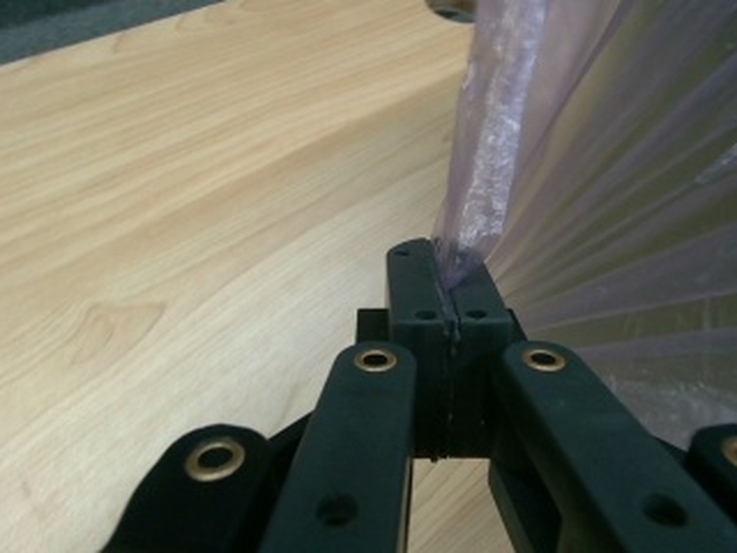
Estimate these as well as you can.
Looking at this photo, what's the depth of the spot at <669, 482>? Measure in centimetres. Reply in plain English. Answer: The spot at <669, 482> is at a depth of 5.2 centimetres.
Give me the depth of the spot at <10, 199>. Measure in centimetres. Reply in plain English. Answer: Looking through the camera, the spot at <10, 199> is about 22.6 centimetres away.
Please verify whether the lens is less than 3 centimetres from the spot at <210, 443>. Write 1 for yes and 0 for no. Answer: 0
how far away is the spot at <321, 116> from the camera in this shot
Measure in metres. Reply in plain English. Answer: The estimated depth of the spot at <321, 116> from the camera is 0.280 metres.
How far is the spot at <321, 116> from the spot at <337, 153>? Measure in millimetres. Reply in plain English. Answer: distance from the spot at <321, 116> to the spot at <337, 153> is roughly 30 millimetres
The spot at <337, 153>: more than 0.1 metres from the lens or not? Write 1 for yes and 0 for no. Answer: 1
